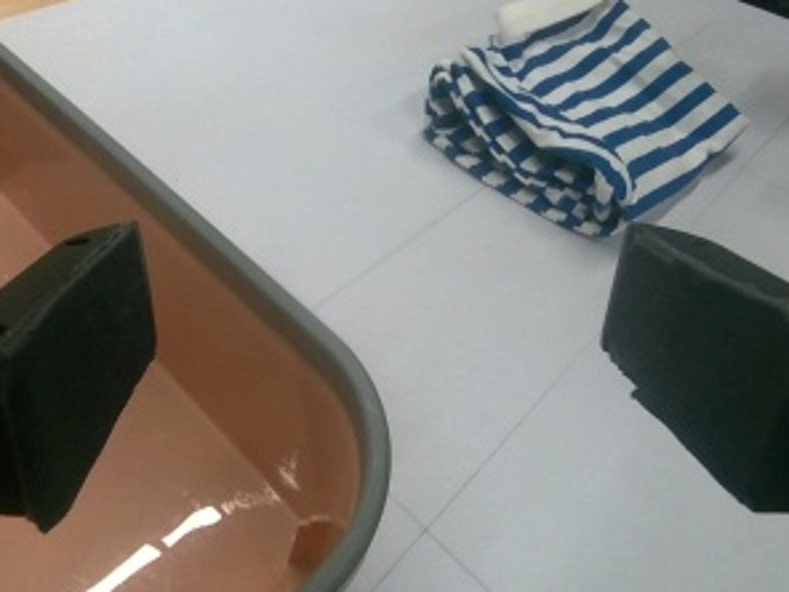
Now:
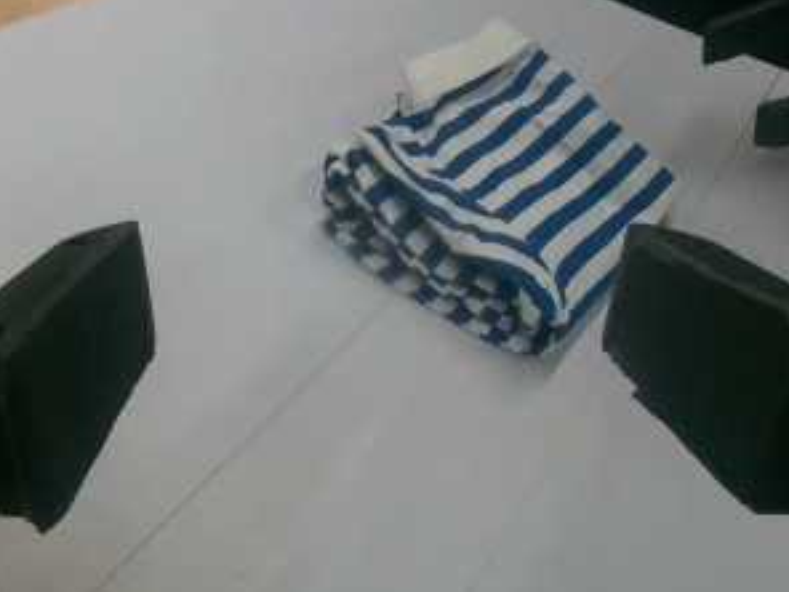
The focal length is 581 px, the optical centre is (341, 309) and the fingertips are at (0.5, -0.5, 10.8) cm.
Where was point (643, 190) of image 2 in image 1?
[710, 120]
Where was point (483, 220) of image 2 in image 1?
[565, 124]
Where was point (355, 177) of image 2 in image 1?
[457, 84]
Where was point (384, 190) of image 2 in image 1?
[480, 97]
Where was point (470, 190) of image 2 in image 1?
[554, 105]
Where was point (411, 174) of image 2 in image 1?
[504, 87]
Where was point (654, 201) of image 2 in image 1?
[720, 130]
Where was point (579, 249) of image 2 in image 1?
[650, 155]
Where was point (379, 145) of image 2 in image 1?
[478, 60]
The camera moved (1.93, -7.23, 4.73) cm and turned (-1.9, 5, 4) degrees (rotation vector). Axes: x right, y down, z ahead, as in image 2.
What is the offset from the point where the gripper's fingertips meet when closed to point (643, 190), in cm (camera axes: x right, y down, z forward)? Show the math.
Match in image 1: (710, 120)
Lens distortion: small
Without the rotation = (710, 120) rotated by (1.9, -5, -4) degrees = (632, 85)
Disparity in y = 85 - 190 = -105 px
Pixels from centre = 85 - 309 = -224 px
Depth = (focal length * move down - pixels from centre * move ahead) / disparity = (581 * (-7.23) - (-224) * 4.73) / (-105) = (-4200.63 - (-1059.52)) / (-105) = -3141.11 / (-105) = 29.9 cm
Right of the camera ≈ 15.7 cm
Down from the camera ≈ -6.2 cm
Offset = (right, down, depth) - fingertips = (15.7, -6.2, 29.9) - (0.5, -0.5, 10.8) = (15.2, -5.7, 19.1) cm
If I closed now, would that point be between the fingertips? no
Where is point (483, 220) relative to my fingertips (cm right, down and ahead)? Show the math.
Match in image 1: (565, 124)
Lens distortion: small
Without the rotation = (565, 124) rotated by (1.9, -5, -4) degrees = (497, 95)
Disparity in y = 95 - 220 = -125 px
Pixels from centre = 95 - 309 = -214 px
Depth = (focal length * move down - pixels from centre * move ahead) / disparity = (581 * (-7.23) - (-214) * 4.73) / (-125) = (-4200.63 - (-1012.22)) / (-125) = -3188.41 / (-125) = 25.5 cm
Right of the camera = (x - centre x) * depth / focal length = (483 - 341) * 25.5 / 581 = 6.2 cm
Down from the camera = (y - centre y) * depth / focal length = (220 - 309) * 25.5 / 581 = -3.9 cm
Offset = (right, down, depth) - fingertips = (6.2, -3.9, 25.5) - (0.5, -0.5, 10.8) = (5.7, -3.4, 14.7) cm
If I closed now, would that point be between the fingertips? no
